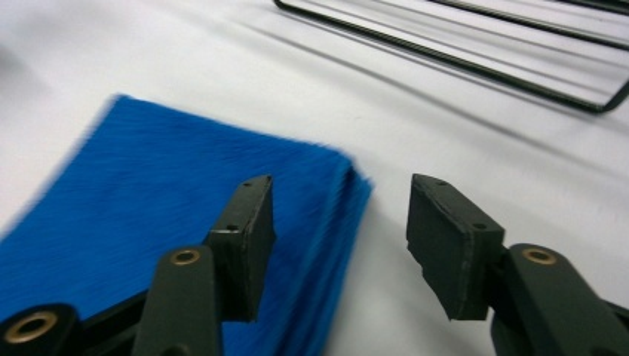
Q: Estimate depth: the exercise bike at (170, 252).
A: I don't see an exercise bike.
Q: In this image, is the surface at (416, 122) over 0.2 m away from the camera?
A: No.
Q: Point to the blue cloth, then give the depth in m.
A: (150, 195), 0.158 m
